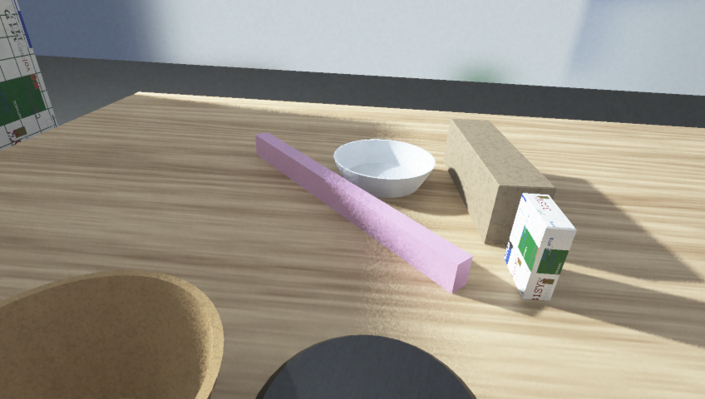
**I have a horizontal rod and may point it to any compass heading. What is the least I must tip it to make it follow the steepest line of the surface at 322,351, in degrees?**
0

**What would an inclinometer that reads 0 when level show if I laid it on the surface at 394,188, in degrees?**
64

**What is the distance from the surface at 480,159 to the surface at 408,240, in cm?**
9.8

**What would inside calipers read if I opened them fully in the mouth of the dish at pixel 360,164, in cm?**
9.1

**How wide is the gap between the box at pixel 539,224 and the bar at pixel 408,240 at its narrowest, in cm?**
3.2

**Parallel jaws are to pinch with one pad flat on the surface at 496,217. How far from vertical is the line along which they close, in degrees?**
90

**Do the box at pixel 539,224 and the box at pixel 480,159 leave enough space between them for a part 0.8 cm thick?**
yes

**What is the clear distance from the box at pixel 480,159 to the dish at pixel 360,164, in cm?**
2.2

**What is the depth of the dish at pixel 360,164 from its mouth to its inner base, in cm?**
2.1

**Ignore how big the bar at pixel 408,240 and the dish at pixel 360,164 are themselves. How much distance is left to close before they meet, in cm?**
1.0

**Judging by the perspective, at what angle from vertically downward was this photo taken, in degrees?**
61

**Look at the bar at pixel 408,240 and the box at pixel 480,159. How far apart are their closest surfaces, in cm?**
4.7

